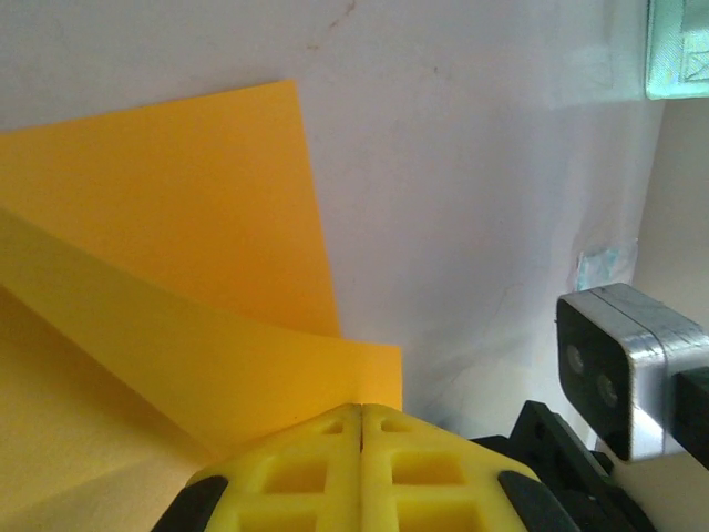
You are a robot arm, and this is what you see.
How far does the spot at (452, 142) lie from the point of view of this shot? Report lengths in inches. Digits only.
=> 6.4
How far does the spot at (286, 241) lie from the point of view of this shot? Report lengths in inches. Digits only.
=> 4.3
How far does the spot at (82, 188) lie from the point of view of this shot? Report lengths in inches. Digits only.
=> 2.8
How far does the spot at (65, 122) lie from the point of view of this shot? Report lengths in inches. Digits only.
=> 2.7
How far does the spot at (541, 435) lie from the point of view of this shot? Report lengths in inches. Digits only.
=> 6.9
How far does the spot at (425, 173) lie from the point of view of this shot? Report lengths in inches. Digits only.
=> 6.0
